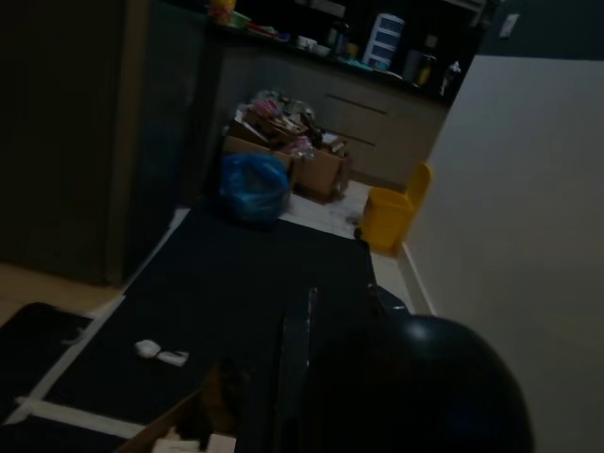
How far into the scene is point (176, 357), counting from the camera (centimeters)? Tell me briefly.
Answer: About 98.3cm from the camera.
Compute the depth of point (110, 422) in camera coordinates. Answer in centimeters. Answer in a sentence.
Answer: The camera is 80.3cm from point (110, 422).
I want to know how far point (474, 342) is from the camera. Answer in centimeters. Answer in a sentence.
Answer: The depth is 9.9cm.
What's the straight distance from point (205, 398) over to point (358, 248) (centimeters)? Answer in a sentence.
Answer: That's roughly 118.9cm.
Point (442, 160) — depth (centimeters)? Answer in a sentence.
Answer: It's roughly 161.9cm from the lens.
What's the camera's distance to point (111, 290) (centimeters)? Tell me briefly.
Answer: Around 113.4cm.
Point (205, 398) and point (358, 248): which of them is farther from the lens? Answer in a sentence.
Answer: That's point (358, 248).
